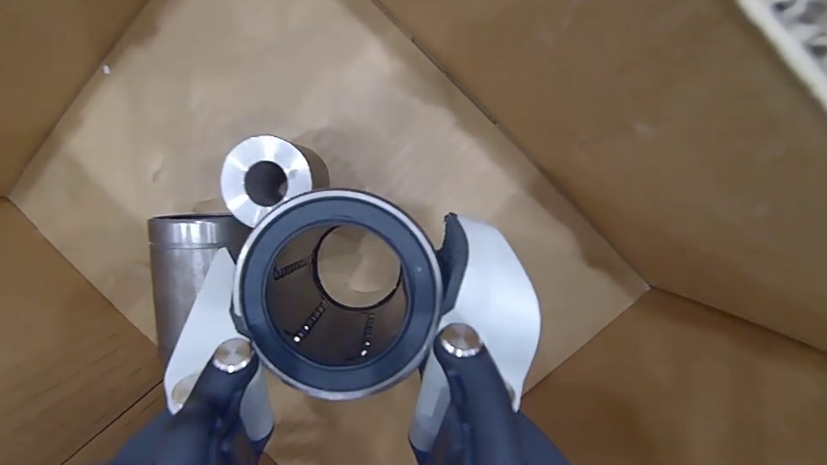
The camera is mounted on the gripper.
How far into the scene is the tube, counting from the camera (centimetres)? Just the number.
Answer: 17.4
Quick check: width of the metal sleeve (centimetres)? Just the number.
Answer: 4.7
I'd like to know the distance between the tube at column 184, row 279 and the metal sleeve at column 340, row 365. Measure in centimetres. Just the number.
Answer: 10.5
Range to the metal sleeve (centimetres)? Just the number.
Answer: 9.5
